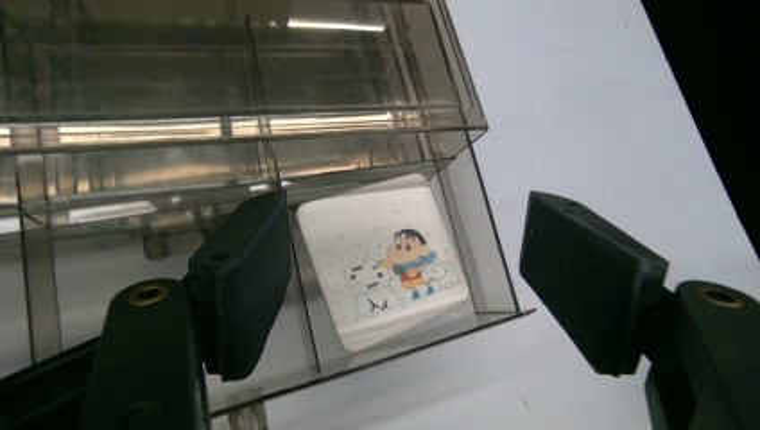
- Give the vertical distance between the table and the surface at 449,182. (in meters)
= 0.082
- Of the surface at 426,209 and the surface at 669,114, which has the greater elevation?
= surface at 426,209
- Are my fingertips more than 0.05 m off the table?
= yes
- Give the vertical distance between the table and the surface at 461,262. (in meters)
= 0.072
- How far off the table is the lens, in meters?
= 0.214
